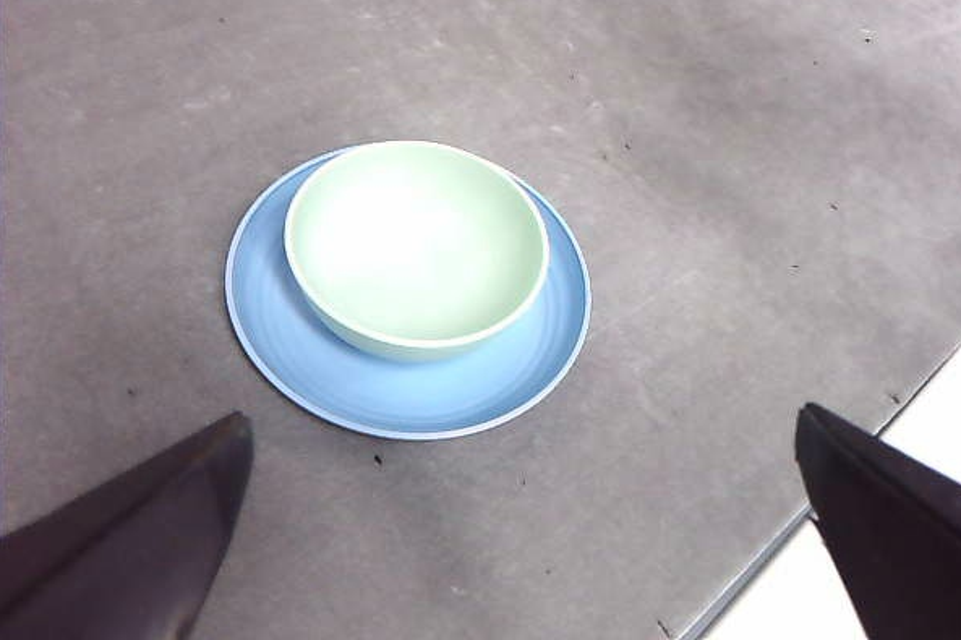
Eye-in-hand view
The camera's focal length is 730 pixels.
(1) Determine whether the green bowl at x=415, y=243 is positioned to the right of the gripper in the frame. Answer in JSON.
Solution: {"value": false}
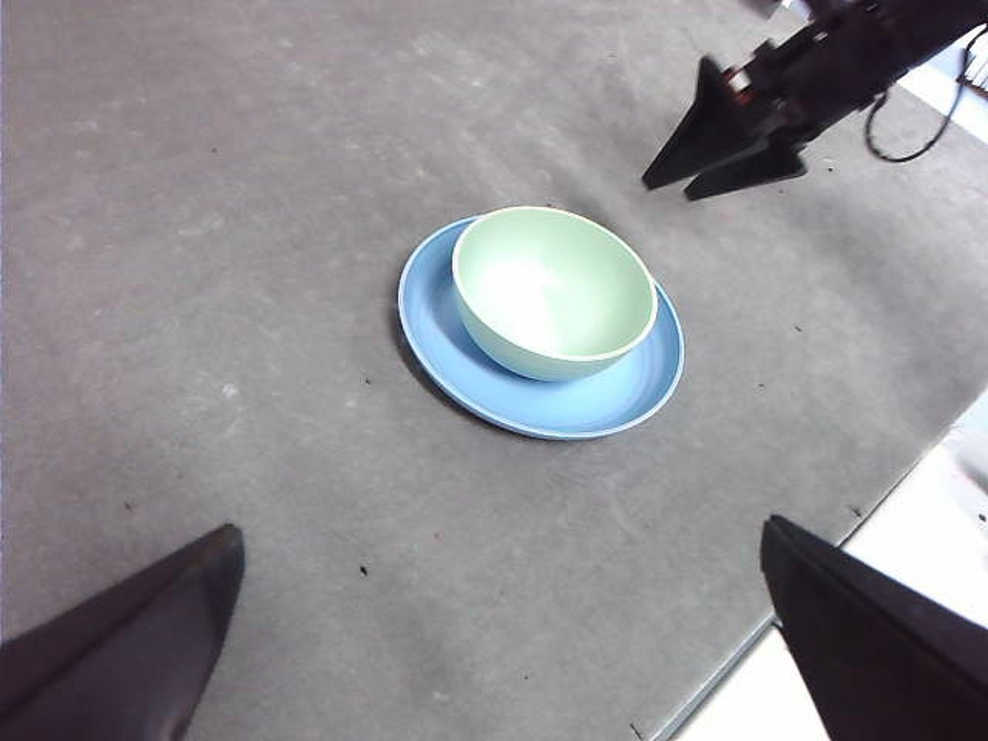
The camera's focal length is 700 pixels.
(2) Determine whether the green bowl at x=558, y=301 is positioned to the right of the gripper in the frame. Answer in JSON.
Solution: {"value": true}
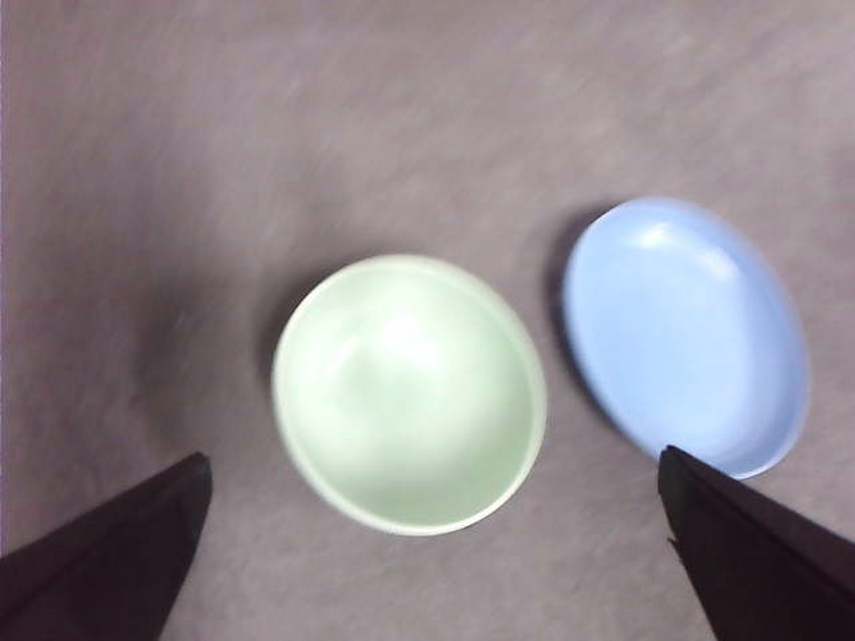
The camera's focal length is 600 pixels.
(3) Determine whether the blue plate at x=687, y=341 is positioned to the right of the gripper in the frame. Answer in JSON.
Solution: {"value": true}
